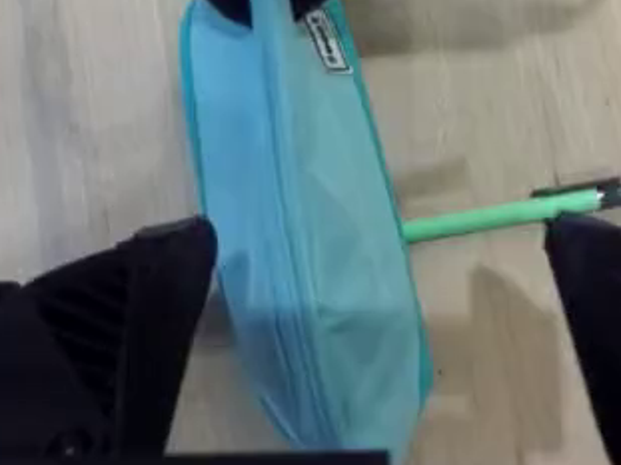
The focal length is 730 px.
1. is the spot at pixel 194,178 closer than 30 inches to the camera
yep
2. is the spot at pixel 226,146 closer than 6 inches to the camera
nope
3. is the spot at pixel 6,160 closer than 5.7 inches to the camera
nope
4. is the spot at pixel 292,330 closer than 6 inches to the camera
nope
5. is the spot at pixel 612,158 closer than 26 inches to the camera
yep
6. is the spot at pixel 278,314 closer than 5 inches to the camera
nope
